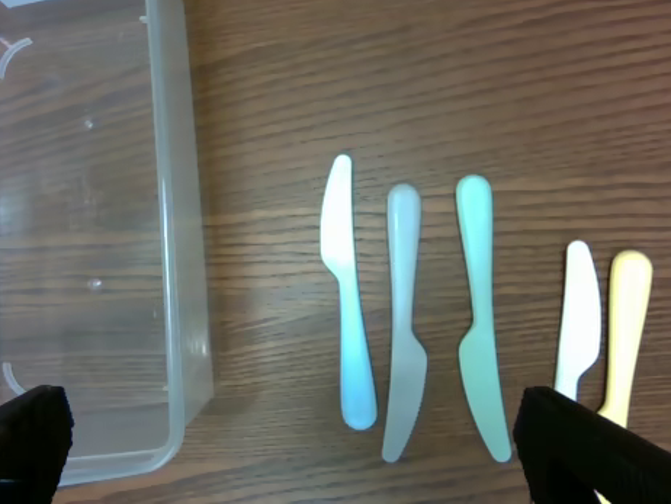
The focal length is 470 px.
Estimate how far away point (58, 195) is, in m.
0.35
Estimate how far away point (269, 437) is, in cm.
30.5
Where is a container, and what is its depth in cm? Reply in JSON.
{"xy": [15, 77], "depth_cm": 36.3}
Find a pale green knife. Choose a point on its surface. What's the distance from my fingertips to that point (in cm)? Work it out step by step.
Where the fingertips would meet: at (285, 413), depth ≈ 9.5 cm
Pale green knife: at (472, 196), depth ≈ 30.2 cm
Forward = object depth - fingertip depth = 30.2 - 9.5 = 20.7 cm
Right of the fingertips ≈ 12.0 cm
Down from the fingertips ≈ -6.3 cm
Straight-line distance = √(forward² + right² + down²) = √(20.7² + 12.0² + (-6.3)²) = 24.7 cm
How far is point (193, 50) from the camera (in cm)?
34.5
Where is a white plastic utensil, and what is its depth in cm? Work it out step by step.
Pixel: (404, 212)
Opposite edges: (404, 448), (410, 187)
Size in pixels = √((410 - 404)² + (448 - 187)²) = 261 px
Physical size ≈ 16.5 cm
Depth = focal length · physical size / size in pixels = 470 · 16.5 / 261 = 29.7 cm
